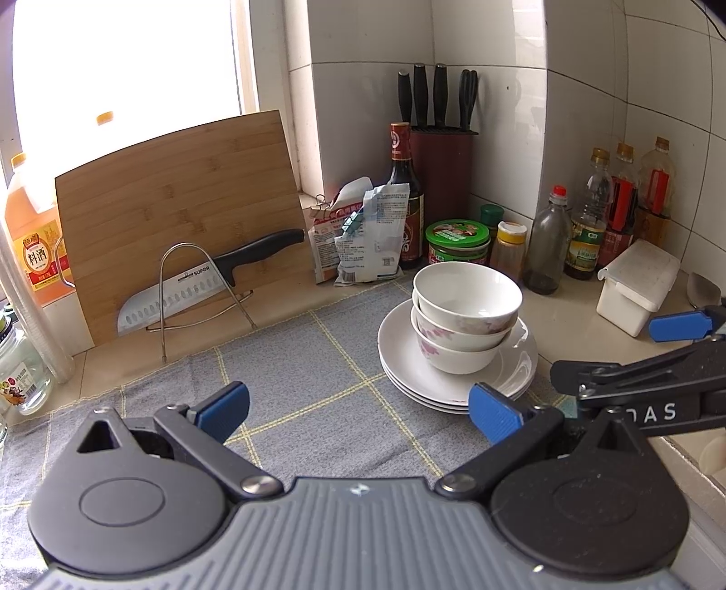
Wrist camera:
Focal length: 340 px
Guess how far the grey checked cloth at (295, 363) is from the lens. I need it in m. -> About 0.403 m.
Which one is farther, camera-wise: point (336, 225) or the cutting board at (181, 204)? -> The more distant is point (336, 225).
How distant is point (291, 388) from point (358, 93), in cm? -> Around 46.3 cm.
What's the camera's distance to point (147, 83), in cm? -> It's roughly 43.1 cm from the lens.
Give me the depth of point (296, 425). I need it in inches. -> The camera is 13.0 in from point (296, 425).
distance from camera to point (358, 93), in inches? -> It's about 18.9 in away.
